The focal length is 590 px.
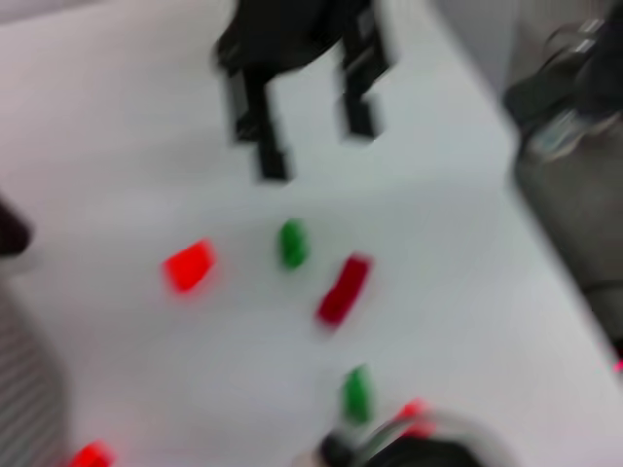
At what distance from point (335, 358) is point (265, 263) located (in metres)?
0.088

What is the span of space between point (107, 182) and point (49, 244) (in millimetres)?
68

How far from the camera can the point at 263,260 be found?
402mm

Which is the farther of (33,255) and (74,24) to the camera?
(74,24)

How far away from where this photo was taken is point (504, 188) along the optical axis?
41.9 centimetres

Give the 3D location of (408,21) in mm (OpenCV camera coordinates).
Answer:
(98, -205, 570)

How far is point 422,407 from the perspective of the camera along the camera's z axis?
32.2cm

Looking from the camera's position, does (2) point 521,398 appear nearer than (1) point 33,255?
Yes

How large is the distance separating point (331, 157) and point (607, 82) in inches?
43.81

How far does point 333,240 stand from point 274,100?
0.562 ft

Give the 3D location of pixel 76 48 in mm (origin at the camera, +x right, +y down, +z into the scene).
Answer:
(-236, -195, 618)

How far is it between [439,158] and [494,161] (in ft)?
0.127

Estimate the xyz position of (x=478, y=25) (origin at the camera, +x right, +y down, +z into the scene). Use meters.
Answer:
(0.233, -0.284, 0.807)

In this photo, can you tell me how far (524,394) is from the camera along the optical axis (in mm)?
320

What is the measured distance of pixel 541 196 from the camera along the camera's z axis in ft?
4.849

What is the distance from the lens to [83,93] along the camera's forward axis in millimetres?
562

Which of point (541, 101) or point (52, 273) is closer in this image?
point (52, 273)

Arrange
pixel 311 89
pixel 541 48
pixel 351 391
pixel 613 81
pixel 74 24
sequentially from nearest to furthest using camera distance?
pixel 351 391, pixel 311 89, pixel 74 24, pixel 613 81, pixel 541 48

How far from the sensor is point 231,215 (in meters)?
0.434

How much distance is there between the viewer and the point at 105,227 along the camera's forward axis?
44.2 cm

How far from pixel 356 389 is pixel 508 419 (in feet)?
0.271

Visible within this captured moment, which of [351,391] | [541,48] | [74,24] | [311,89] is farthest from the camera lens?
[541,48]

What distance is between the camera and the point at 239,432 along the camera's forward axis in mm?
325
